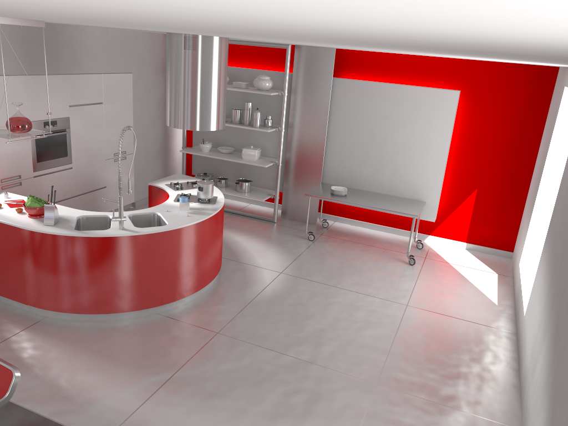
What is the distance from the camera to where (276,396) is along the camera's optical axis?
3.80 metres

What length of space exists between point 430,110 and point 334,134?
138 centimetres

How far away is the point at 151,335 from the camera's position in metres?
4.43

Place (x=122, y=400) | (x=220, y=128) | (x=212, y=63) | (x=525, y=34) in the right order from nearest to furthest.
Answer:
(x=525, y=34)
(x=122, y=400)
(x=212, y=63)
(x=220, y=128)

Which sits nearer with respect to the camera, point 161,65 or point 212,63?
point 212,63

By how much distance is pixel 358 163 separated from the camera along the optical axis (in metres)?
7.13

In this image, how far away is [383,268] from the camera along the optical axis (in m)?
6.24

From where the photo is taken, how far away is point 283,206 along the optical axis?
7.71 meters

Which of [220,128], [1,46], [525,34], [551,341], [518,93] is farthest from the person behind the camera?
[518,93]

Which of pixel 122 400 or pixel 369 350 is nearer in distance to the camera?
pixel 122 400

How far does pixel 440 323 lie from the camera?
507 cm

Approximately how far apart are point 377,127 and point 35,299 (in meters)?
4.74

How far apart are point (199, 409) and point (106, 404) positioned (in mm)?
672

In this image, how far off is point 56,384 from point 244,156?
433 centimetres

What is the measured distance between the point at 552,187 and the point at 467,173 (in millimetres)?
1381

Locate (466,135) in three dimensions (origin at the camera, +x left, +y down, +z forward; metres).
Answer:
(-2.50, -1.06, 6.74)

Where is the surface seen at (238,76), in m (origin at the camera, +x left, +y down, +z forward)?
(0.70, -2.08, 7.50)

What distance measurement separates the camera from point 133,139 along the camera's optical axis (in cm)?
734

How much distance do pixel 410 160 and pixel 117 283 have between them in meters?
4.25

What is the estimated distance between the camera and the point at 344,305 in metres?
5.26

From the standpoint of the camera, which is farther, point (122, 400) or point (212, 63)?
point (212, 63)

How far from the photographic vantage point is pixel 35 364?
3925 millimetres

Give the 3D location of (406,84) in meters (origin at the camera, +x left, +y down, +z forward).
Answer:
(-1.71, -1.80, 6.87)
